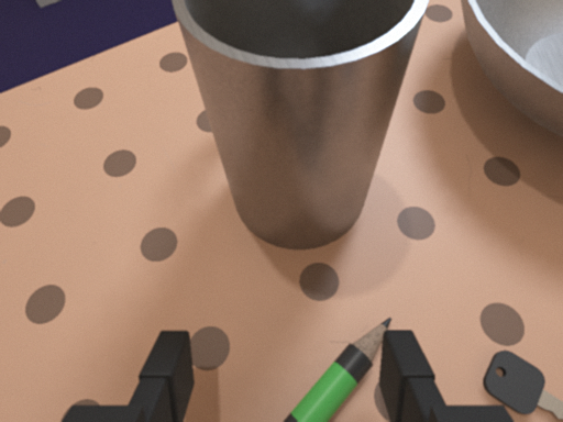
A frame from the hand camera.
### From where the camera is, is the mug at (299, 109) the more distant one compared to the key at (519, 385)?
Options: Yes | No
No

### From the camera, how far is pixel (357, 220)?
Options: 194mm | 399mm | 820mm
194mm

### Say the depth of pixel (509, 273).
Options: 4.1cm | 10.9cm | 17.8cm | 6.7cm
17.8cm

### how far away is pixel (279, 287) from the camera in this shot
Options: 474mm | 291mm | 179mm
179mm

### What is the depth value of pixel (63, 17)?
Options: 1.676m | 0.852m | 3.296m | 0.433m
1.676m

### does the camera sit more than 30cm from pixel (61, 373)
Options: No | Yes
No

